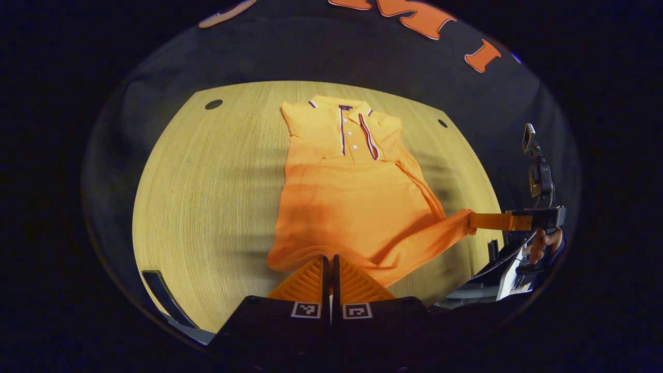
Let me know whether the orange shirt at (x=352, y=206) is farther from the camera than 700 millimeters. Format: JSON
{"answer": false}
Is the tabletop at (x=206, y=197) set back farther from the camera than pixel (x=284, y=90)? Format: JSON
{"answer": false}
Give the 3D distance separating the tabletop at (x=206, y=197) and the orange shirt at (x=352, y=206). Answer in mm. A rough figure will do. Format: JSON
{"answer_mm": 263}
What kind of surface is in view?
It is a light wood-grain tabletop.
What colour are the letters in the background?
The letters are orange.
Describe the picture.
A wide-angle view shows an orange polo shirt spread on a wooden table, with a gripper in front and another gripper at the right holding part of the fabric.
